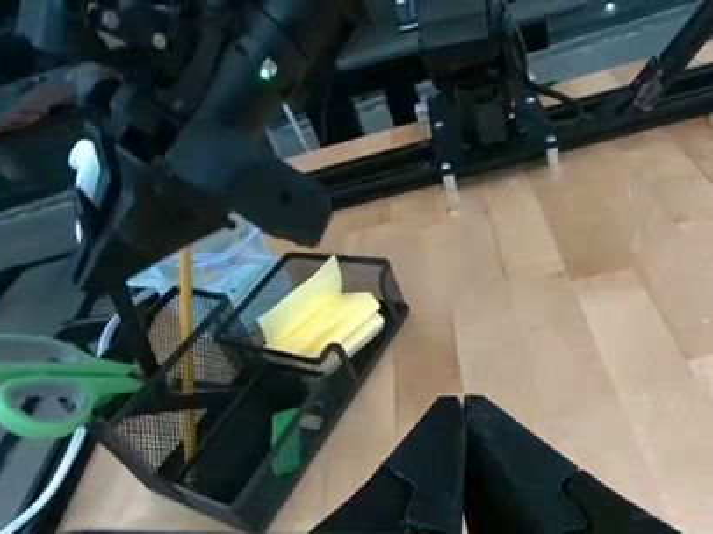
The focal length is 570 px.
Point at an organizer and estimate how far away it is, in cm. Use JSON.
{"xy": [218, 445], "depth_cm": 36.4}
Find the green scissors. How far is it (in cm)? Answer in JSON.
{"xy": [36, 366], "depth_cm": 29.5}
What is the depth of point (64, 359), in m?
0.318
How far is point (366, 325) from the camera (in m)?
0.419
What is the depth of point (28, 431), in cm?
26.3
